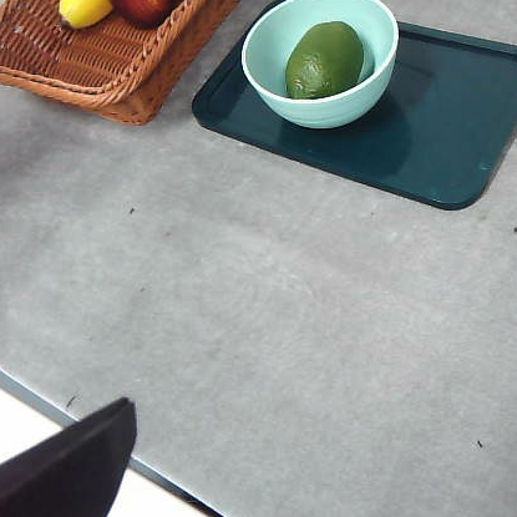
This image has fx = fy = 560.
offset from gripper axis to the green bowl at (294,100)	Left: 3.4 cm, up: 4.6 cm.
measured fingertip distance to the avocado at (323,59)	35.5 cm.
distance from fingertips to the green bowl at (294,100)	32.3 cm.
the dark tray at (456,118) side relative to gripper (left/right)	Right.
